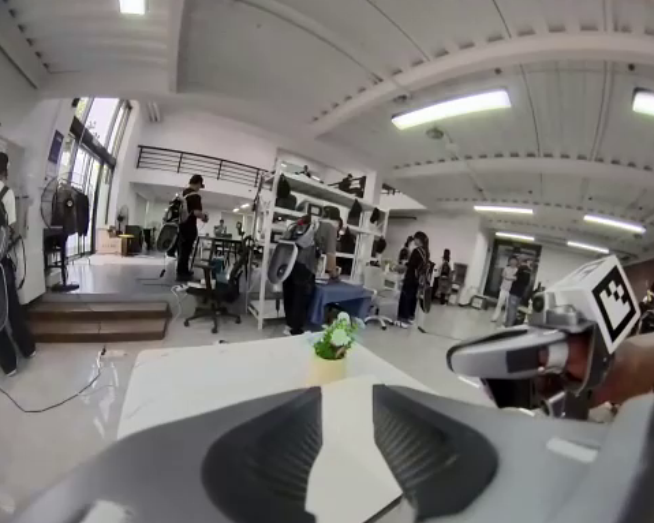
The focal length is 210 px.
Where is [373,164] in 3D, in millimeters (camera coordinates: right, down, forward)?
(863, -1875, 3760)

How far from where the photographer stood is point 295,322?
6.779 ft

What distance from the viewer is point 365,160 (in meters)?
3.63

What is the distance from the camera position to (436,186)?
4.23 metres

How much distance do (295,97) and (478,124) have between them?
2284mm

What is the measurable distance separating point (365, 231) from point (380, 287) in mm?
949

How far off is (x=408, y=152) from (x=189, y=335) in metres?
4.10

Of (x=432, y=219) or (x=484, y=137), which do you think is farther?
(x=432, y=219)

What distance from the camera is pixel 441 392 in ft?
4.88

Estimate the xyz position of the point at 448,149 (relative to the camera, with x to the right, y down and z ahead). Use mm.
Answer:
(1857, -1809, 2771)

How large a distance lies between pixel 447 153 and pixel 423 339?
297.9 centimetres

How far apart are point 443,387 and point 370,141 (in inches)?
139.90

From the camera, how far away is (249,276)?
2707mm

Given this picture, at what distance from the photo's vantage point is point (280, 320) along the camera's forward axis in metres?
2.73

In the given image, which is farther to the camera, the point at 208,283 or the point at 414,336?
the point at 414,336

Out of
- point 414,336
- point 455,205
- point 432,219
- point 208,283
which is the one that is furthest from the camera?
point 432,219

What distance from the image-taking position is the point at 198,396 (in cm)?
34.6

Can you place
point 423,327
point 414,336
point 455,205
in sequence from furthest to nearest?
point 455,205
point 423,327
point 414,336

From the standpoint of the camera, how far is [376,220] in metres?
3.29

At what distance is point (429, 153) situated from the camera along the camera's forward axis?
3.07 metres

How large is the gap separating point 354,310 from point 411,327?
1332 millimetres

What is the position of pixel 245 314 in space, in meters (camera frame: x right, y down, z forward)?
(-1.138, 0.715, 2.684)

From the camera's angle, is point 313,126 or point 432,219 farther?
point 432,219
